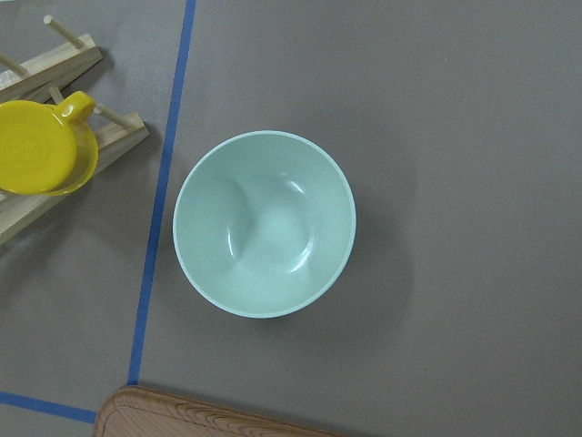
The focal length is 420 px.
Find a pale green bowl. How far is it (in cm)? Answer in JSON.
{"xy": [265, 211], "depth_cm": 35.5}
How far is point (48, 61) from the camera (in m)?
0.397
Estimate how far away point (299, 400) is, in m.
0.332
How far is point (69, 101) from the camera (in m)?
0.318
